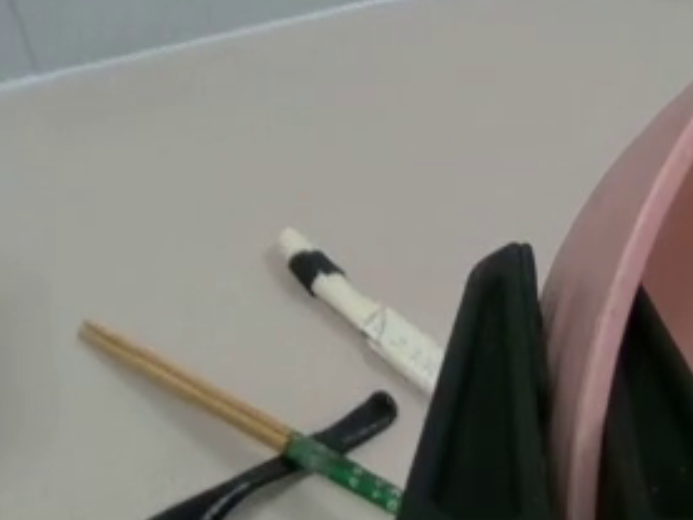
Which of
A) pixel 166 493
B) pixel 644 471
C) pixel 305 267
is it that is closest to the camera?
pixel 644 471

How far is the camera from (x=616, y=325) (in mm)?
85

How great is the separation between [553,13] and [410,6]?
145 mm

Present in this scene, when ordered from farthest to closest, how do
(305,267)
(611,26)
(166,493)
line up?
(611,26) → (305,267) → (166,493)

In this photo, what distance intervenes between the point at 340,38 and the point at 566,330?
0.74m

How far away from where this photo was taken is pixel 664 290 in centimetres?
13.8

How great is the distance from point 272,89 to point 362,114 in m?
0.09

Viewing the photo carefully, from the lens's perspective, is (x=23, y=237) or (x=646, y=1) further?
(x=646, y=1)

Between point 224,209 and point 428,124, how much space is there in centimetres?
18.1

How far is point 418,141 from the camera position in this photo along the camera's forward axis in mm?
642

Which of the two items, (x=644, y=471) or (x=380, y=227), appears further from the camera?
(x=380, y=227)

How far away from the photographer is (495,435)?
0.09 m

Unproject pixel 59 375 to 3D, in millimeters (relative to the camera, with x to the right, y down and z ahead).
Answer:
(-150, 63, 467)

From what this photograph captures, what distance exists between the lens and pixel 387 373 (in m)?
0.44

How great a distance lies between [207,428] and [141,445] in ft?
0.10

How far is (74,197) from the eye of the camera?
2.016 ft

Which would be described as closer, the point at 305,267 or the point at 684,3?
the point at 305,267

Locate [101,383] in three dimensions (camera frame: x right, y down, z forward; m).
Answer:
(-0.127, 0.066, 0.459)

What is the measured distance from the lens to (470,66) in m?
0.74

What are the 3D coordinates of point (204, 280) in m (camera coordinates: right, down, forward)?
(-0.084, 0.013, 0.524)

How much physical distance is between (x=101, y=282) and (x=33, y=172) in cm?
15.6

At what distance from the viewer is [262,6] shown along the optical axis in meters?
0.80

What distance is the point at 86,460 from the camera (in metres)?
0.41
